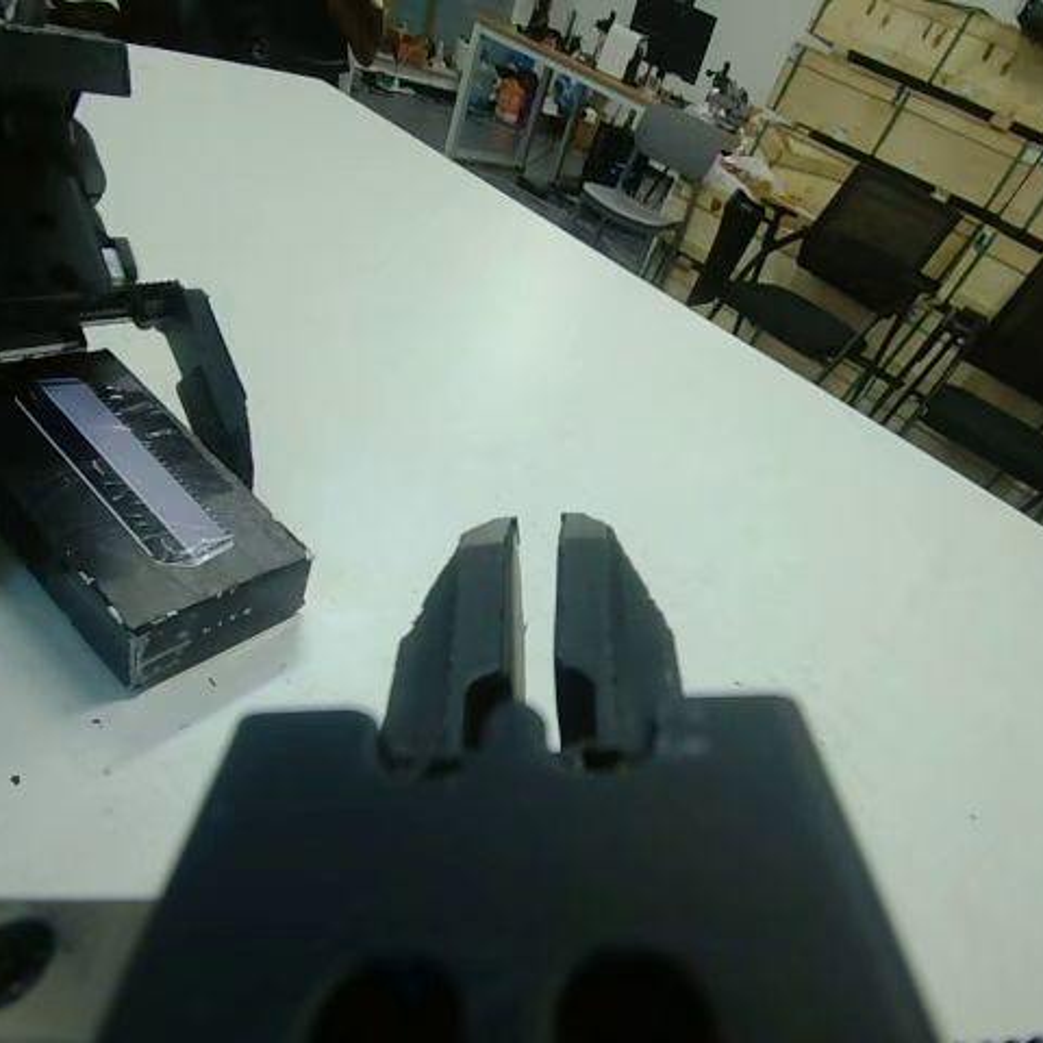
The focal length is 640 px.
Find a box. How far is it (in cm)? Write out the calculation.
Location: (168, 563)
Edges: (27, 564), (185, 431)
Apparent span = sqrt((185 - 27)^2 + (564 - 431)^2) = 207 px
Physical span: about 6.0 cm
Distance from the camera = focal length * physical span / apparent span = 640 * 6.0 / 207 = 18.6 cm
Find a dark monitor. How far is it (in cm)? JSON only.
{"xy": [674, 48], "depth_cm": 316.5}
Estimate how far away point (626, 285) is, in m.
0.613
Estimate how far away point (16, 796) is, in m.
0.146
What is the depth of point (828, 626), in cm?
31.2
